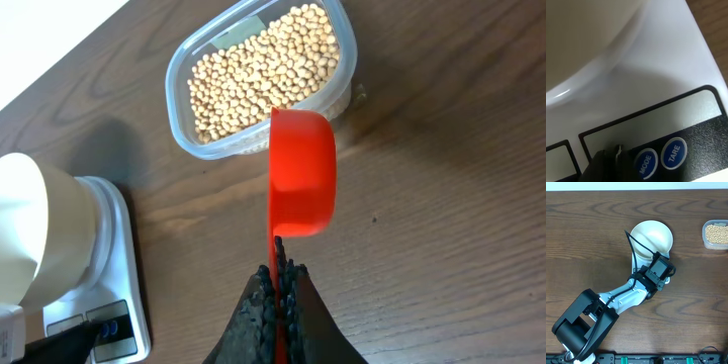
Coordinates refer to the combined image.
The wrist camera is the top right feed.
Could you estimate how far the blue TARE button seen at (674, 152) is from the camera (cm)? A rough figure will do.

around 9 centimetres

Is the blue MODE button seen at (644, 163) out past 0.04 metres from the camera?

yes

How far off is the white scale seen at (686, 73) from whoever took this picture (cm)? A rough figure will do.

around 10 centimetres

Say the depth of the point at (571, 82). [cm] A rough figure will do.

around 9 centimetres

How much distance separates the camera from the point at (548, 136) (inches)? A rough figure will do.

around 4 inches

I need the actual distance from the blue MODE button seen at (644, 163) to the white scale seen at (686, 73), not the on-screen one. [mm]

around 45 millimetres

